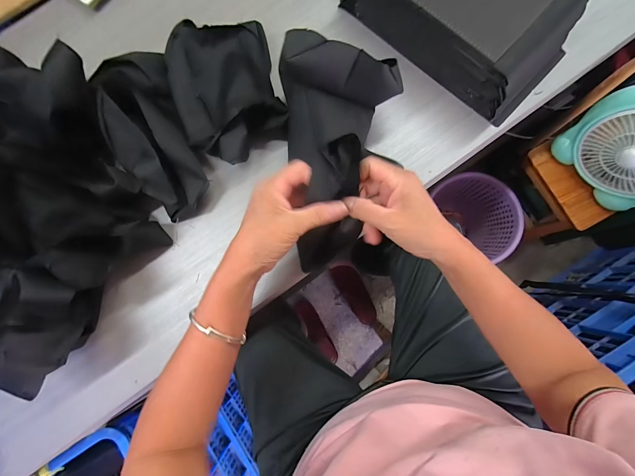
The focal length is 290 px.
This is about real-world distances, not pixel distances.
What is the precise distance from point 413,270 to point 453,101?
0.871 ft

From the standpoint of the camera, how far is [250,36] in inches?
15.65

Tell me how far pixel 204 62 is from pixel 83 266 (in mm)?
291

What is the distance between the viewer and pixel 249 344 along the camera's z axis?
1.572ft

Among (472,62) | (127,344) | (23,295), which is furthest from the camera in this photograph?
(127,344)

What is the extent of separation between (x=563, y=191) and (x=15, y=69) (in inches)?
39.85

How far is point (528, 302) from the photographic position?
0.304m

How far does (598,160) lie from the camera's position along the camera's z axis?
0.624m

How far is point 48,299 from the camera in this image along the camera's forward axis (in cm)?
30.5

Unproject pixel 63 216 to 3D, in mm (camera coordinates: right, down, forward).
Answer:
(-296, -25, 339)

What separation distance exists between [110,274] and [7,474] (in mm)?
284

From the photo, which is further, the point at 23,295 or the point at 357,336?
the point at 357,336

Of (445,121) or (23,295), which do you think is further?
(445,121)

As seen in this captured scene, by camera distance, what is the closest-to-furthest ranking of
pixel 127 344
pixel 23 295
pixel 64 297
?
pixel 23 295 < pixel 64 297 < pixel 127 344

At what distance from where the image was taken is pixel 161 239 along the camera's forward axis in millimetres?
399

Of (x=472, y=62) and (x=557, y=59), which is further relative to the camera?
(x=557, y=59)

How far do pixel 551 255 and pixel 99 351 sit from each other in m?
1.365

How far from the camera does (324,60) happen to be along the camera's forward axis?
32.5cm

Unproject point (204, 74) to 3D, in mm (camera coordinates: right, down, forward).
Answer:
(-148, -214, 381)

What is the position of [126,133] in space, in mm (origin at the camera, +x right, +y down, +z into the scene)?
(-240, -131, 366)

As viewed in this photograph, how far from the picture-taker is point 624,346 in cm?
54.8

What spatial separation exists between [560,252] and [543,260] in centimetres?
10.7

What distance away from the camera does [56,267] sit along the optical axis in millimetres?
311
